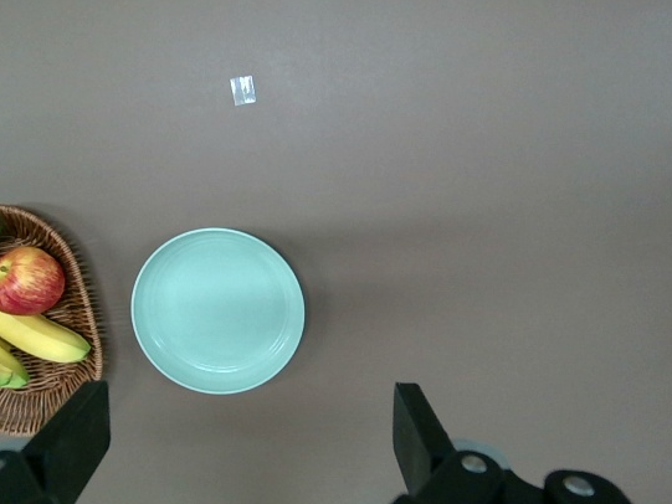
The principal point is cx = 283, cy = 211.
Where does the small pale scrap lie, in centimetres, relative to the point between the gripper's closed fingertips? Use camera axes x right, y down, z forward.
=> (-3.5, -20.3, 37.1)
